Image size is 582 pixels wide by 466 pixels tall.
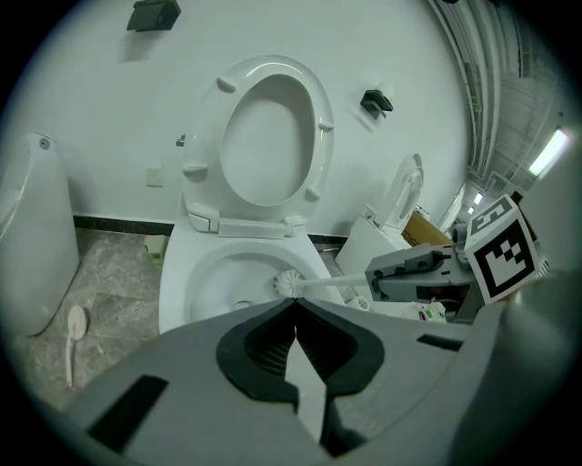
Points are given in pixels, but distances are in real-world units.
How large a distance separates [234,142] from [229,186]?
0.361ft

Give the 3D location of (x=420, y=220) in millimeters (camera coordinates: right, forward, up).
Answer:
(1120, 941, 90)

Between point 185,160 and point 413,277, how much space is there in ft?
1.348

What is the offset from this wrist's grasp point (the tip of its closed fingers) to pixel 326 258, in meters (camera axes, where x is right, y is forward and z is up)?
(0.269, 0.960, -0.171)

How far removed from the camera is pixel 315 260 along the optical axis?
1.216 feet

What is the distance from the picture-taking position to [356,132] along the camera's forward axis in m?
0.674

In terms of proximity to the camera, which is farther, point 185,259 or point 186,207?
point 186,207

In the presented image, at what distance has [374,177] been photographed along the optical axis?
943mm

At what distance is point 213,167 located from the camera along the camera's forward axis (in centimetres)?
24.0

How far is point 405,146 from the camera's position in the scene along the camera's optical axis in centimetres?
83.4

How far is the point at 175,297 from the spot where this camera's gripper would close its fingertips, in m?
0.202

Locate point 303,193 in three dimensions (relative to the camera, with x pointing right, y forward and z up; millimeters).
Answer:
(29, 365, 103)

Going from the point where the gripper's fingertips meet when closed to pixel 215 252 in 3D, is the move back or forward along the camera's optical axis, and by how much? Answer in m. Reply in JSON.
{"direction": "forward", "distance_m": 0.171}

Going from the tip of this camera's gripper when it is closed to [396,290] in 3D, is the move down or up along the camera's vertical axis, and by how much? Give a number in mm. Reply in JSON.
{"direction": "down", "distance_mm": 24}

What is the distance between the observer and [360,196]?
1.026m

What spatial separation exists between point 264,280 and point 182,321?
0.968ft

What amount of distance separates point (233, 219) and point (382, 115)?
0.952 m

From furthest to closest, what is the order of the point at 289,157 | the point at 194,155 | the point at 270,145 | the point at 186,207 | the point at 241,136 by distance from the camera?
the point at 289,157
the point at 270,145
the point at 241,136
the point at 186,207
the point at 194,155

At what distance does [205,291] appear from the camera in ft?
0.990

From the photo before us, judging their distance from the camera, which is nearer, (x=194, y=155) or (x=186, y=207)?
(x=194, y=155)

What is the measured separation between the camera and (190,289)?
19.5 centimetres

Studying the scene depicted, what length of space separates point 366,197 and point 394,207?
396 mm

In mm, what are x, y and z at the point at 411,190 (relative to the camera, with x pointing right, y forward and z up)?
(816, 747, 277)

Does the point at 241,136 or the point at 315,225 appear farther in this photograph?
the point at 315,225

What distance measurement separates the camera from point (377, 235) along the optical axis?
29.98 inches

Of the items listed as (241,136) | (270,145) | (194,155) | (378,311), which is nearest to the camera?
(194,155)

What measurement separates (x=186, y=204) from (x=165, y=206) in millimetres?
534
